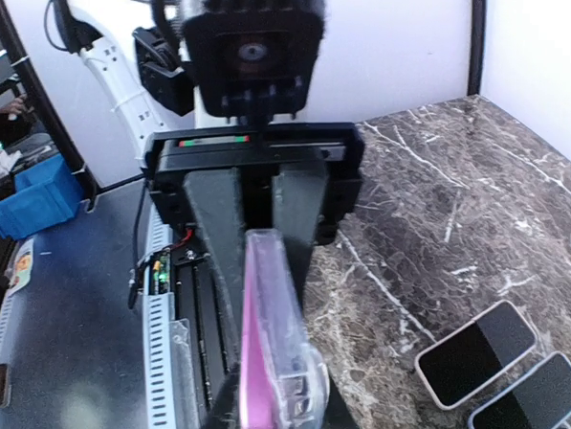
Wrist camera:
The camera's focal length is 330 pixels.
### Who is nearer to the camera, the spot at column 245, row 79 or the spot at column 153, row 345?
the spot at column 245, row 79

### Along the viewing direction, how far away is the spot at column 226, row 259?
around 11.4 cm

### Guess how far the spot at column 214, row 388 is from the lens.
around 34.4 cm

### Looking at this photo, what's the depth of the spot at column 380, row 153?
around 60.5 cm

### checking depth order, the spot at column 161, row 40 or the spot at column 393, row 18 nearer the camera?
the spot at column 161, row 40

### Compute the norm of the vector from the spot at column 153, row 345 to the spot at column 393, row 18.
around 76.7 cm

